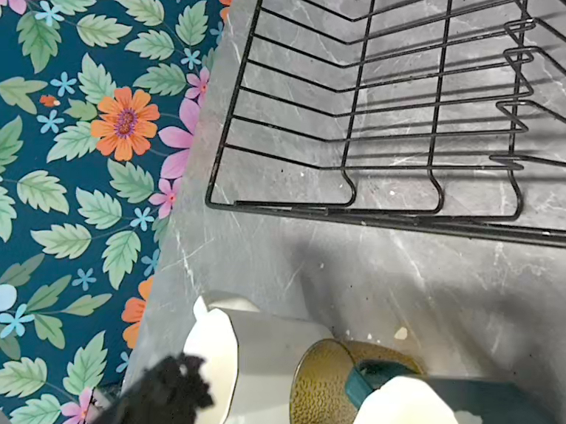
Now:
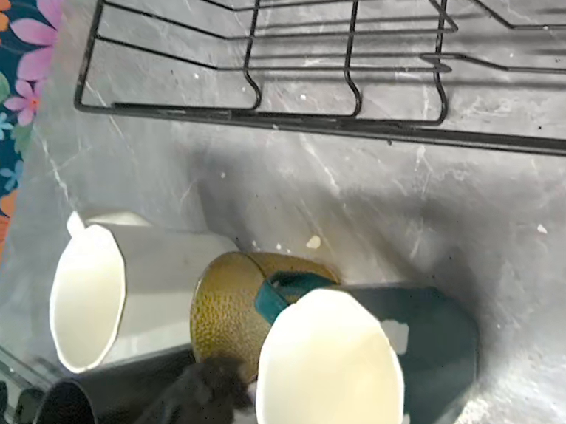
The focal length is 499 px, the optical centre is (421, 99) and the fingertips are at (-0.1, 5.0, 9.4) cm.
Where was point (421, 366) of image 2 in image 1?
out of view
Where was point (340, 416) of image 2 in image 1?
out of view
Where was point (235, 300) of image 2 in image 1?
[329, 386]
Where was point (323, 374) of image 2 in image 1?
out of view
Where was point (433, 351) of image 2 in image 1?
out of view
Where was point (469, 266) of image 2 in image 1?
[549, 364]
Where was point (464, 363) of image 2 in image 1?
out of view
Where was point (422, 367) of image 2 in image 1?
out of view
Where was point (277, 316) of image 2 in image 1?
[362, 402]
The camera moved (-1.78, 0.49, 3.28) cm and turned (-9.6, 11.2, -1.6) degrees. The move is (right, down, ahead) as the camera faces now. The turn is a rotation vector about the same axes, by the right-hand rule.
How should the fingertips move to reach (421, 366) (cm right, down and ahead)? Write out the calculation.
In image 1: out of view, so can't triangulate
Estimated depth: about 22.5 cm
Right of the camera: about 0.0 cm
Down from the camera: about 11.4 cm
From the fingertips = (right, down, depth) - fingertips = (0.0, 11.4, 22.5) - (-0.1, 5.0, 9.4) = (0.1, 6.4, 13.1) cm
Is that point where the fingertips would close? no
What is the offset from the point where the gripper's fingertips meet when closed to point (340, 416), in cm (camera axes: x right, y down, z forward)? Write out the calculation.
In image 1: out of view, so can't triangulate
Estimated depth: about 24.8 cm
Right of the camera: about -4.1 cm
Down from the camera: about 14.9 cm
From the fingertips = (right, down, depth) - fingertips = (-4.1, 14.9, 24.8) - (-0.1, 5.0, 9.4) = (-4.0, 9.9, 15.4) cm
Is that point where the fingertips would close? no
